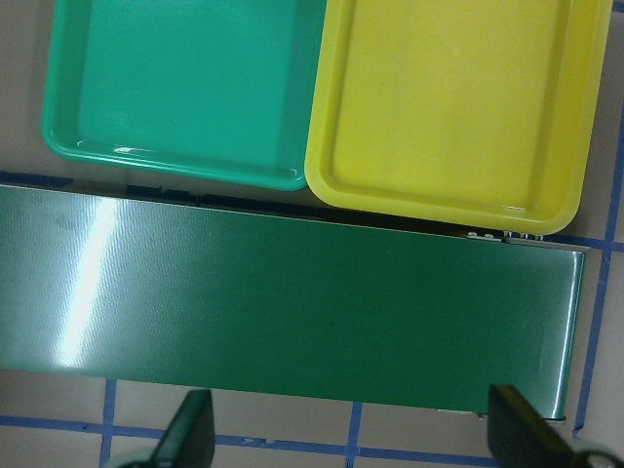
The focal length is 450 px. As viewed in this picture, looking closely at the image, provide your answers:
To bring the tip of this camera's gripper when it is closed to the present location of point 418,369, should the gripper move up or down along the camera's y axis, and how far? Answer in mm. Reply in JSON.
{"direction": "down", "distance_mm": 58}

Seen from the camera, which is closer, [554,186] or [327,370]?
[327,370]

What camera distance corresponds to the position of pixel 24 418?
442mm

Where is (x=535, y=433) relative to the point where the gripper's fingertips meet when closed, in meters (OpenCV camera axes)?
(0.044, -0.007, -0.046)

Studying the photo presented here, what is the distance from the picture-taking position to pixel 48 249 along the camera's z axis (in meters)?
0.37

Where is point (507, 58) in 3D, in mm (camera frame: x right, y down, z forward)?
(187, -171, 439)

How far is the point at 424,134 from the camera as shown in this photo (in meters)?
0.44

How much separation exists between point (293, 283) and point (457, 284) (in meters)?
0.14

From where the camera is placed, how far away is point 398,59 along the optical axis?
1.424 ft

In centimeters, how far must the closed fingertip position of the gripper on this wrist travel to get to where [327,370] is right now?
23.3

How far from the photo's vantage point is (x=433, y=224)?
1.435 feet

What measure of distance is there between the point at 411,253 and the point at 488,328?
3.68 inches

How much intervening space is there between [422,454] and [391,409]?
5.9cm

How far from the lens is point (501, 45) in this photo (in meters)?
0.44

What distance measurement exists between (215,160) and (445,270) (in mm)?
232

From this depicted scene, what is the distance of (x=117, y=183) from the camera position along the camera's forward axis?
1.415 feet

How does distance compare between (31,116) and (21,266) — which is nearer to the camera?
(21,266)

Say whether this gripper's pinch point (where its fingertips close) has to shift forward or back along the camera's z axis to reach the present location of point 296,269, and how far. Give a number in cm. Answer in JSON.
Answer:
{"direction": "forward", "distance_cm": 21.9}

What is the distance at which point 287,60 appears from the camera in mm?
429

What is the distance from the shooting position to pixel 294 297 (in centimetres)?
38.1

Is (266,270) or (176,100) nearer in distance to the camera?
(266,270)

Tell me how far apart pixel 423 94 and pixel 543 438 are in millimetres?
378

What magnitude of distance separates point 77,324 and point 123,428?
0.14m

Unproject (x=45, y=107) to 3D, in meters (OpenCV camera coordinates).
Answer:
(-0.238, -0.112, 0.400)

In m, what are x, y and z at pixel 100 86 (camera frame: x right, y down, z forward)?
(-0.199, -0.138, 0.422)
